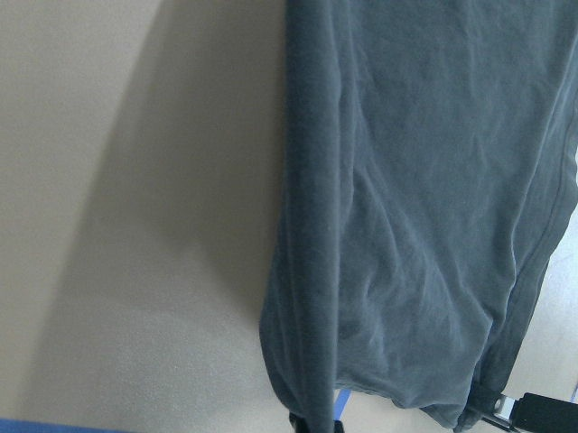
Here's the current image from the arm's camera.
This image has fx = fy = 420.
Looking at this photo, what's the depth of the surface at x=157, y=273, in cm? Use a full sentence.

Looking through the camera, the surface at x=157, y=273 is about 19.3 cm away.

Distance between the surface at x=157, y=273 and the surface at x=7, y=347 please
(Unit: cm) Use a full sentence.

Measured point to point, the surface at x=157, y=273 and the surface at x=7, y=347 are 6.4 cm apart.

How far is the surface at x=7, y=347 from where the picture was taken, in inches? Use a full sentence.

Seen from the camera, the surface at x=7, y=347 lies at a depth of 6.5 in.

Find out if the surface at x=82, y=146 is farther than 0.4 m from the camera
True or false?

False.

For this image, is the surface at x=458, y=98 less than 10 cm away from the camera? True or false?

False.

